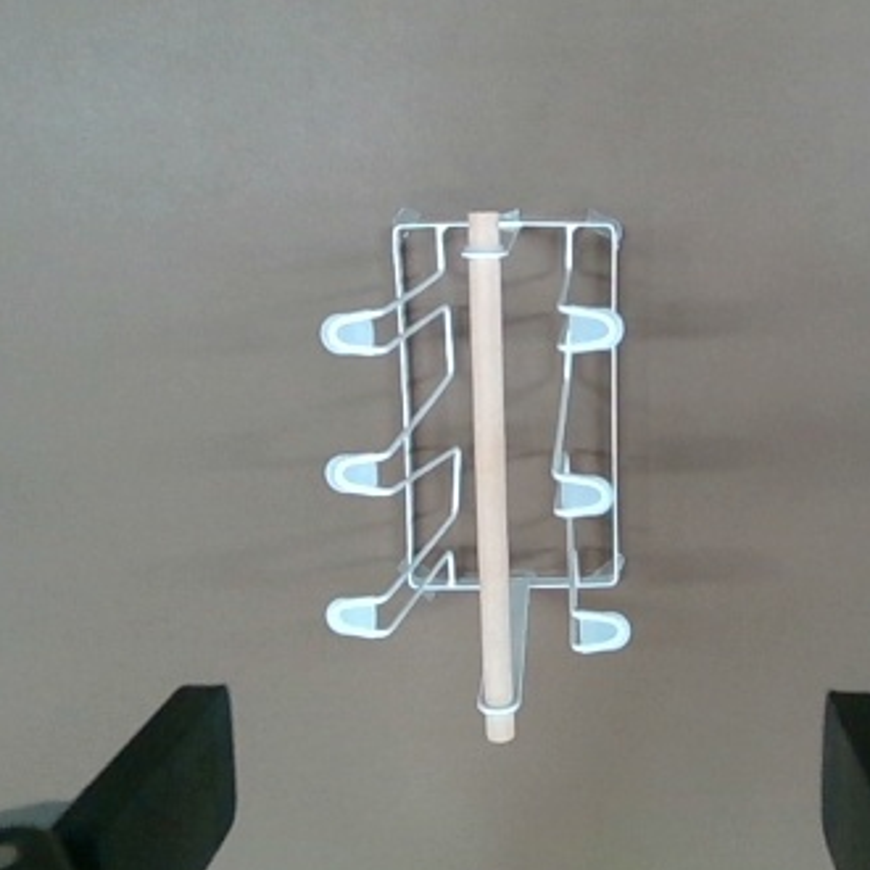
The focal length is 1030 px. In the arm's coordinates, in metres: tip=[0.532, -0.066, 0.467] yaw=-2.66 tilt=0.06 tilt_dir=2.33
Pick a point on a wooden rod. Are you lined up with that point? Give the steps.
Wooden rod: pixel (486, 222)
Going straight down, the gripper lands at: (561, 358)
Gap right in the image ≈ -0.029 m
Gap up in the image ≈ 0.083 m
Image right, in the arm's axes = (cos(yaw), sin(yaw)) = (cos(-2.66), sin(-2.66)) = (-0.886, -0.463)
Image up, in the arm's axes = (-sin(yaw), cos(yaw)) = (0.463, -0.886)
Move = gap right × image right + gap up × image up = -0.029 × (-0.886, -0.463) + 0.083 × (0.463, -0.886) = (0.064, -0.060) m
Goal = tip + move = (0.532, -0.066) + (0.064, -0.060) = (0.596, -0.126) m
Length of the move = √(0.064² + (-0.060)²) = 0.088 m
Lined up (within 0.02 m)? 0.088 ≥ 0.02, so no
